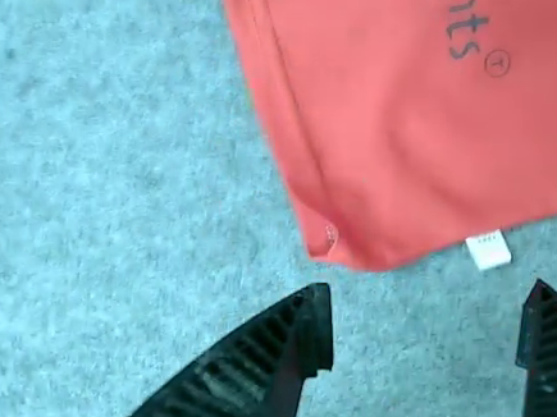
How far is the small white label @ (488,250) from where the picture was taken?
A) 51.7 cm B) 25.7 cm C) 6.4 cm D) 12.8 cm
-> B
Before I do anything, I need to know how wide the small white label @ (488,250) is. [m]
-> 0.017 m
